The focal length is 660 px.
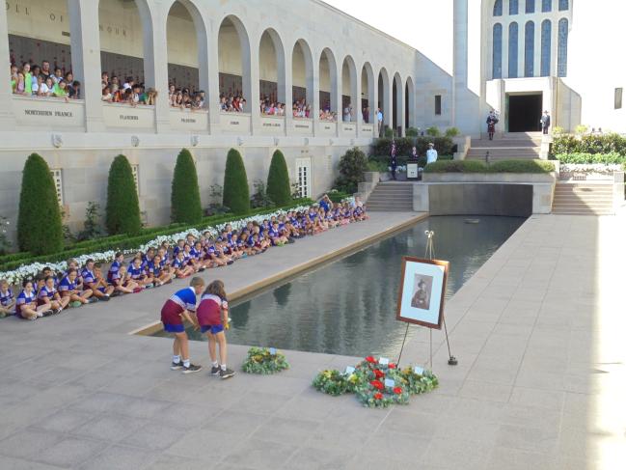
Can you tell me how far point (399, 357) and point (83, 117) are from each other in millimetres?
12441

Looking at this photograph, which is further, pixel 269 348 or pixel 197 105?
pixel 197 105

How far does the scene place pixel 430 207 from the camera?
104 feet

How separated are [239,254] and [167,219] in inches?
153

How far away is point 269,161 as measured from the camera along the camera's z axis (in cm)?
2753

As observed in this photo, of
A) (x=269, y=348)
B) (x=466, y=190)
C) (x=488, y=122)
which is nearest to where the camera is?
(x=269, y=348)

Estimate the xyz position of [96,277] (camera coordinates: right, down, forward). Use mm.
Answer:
(-4682, 920, 14344)

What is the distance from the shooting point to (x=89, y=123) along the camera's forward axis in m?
18.1

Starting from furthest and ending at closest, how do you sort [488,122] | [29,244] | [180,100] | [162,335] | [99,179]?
1. [488,122]
2. [180,100]
3. [99,179]
4. [29,244]
5. [162,335]

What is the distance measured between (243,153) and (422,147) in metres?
15.5

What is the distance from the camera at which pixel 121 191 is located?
1820 cm

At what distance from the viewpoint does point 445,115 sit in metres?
49.1

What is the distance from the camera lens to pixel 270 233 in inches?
840

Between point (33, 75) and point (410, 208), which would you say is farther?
point (410, 208)

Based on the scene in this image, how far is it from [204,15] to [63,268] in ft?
38.8

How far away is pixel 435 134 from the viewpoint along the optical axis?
42.4m

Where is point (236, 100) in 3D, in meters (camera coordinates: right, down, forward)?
(-2.97, -5.23, 25.83)

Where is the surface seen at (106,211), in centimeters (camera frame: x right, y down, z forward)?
(-574, -64, 1841)

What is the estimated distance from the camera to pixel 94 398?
27.8ft

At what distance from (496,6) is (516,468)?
48.5 m

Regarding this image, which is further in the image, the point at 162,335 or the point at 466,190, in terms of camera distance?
the point at 466,190

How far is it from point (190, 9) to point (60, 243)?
10.7m

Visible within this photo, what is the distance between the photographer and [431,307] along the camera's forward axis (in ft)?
29.5
